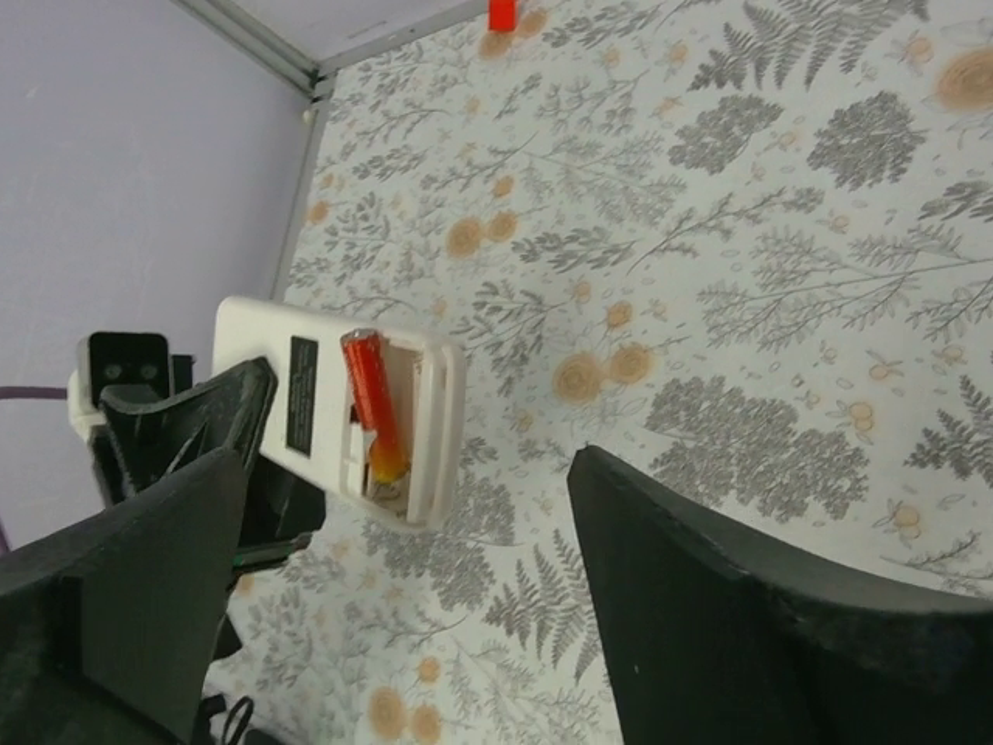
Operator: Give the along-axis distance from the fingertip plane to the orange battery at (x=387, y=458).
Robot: About 1.7 centimeters
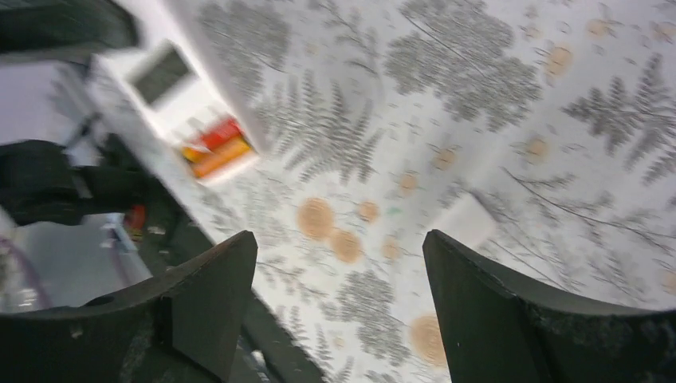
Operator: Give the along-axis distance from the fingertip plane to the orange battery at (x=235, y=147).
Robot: About 4.9 centimeters
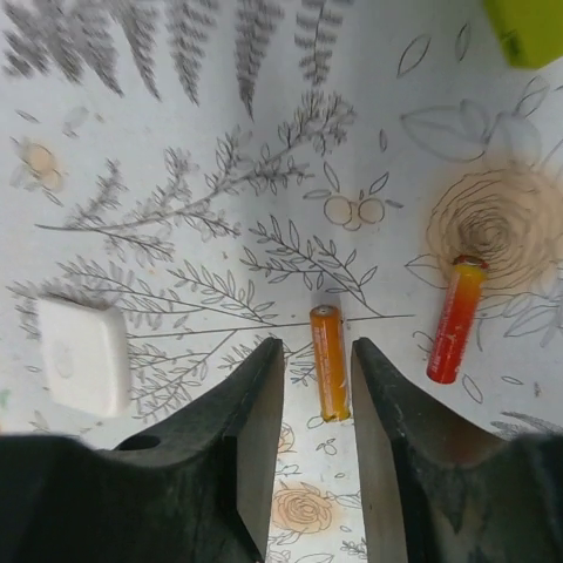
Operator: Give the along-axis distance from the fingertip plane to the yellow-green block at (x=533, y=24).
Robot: About 2.9 centimeters
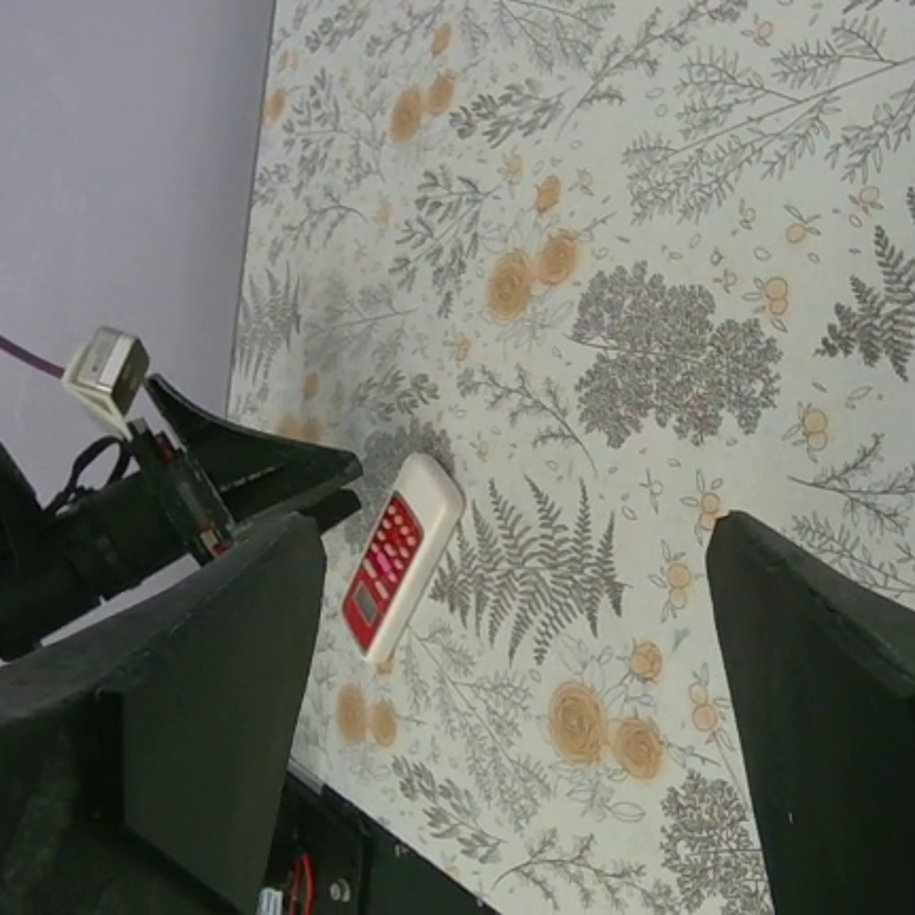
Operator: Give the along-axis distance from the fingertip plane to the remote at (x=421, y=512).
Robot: About 22.3 centimeters
